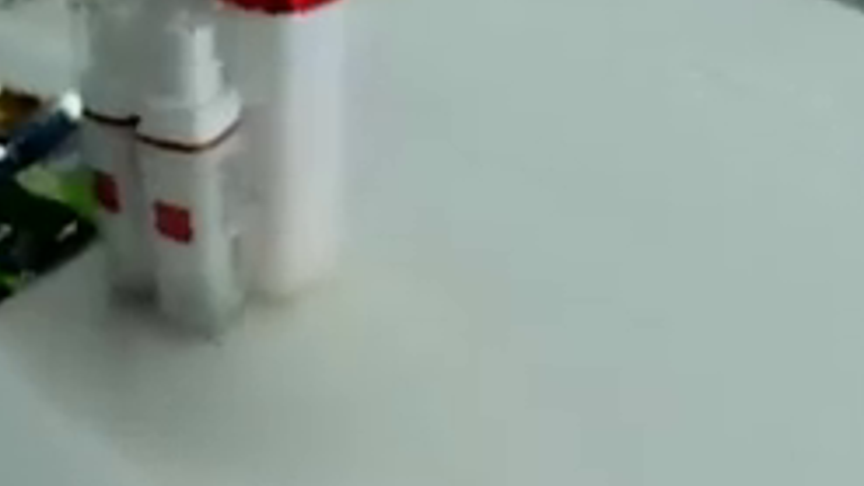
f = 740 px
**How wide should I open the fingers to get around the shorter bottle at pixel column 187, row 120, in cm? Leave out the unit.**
3

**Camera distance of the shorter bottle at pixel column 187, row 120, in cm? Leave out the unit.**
22

